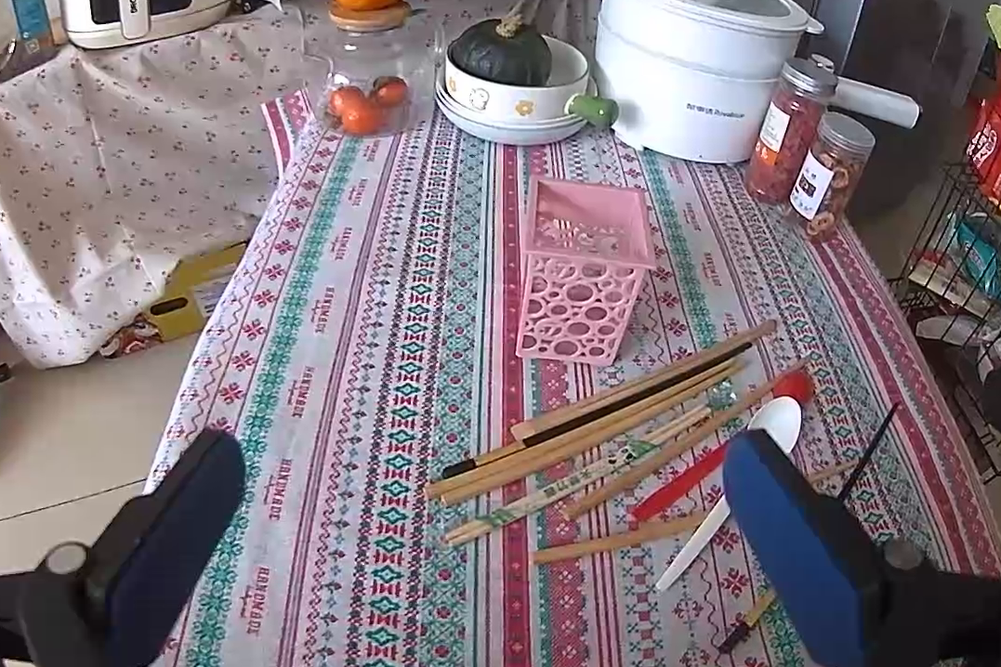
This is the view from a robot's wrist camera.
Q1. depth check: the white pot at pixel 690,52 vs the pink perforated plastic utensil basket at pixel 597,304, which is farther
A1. the white pot

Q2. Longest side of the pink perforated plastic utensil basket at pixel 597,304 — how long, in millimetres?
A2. about 117 millimetres

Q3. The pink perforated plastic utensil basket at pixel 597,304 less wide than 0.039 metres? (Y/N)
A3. N

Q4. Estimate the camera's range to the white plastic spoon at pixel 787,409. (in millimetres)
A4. about 334 millimetres

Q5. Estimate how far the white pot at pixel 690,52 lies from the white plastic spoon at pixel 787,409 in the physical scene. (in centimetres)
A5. about 32.7 centimetres

